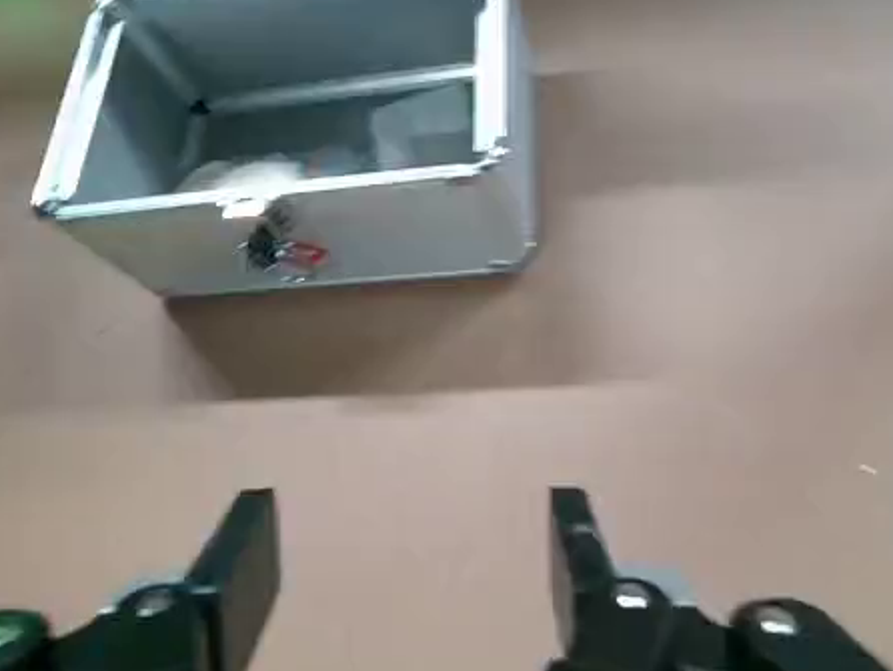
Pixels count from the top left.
Q1. The box at (297, 231) - right of the hand or not?
A1. No

Q2. To aim at the box at (297, 231), must I shift up or down in what my camera sees?
A2. Up

Q3. Estimate how much forward motion is left before the fingertips draw level with the box at (297, 231). Roughly is fine.
A3. 25 cm

